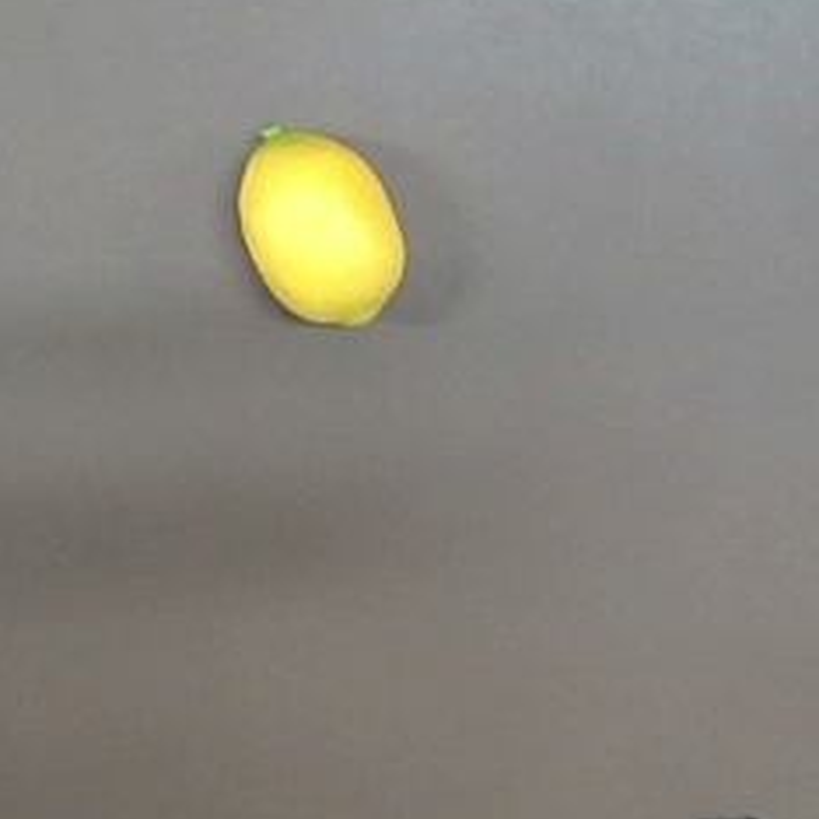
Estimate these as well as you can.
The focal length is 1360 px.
If I'm looking through this camera, how far away is the lemon in cm? Use a full sentence.
The lemon appears at a camera distance of 56.8 cm.
Hey, how wide's the lemon in cm? Use a full sentence.
A gripper closing on the lemon needs an opening of about 6.5 cm.
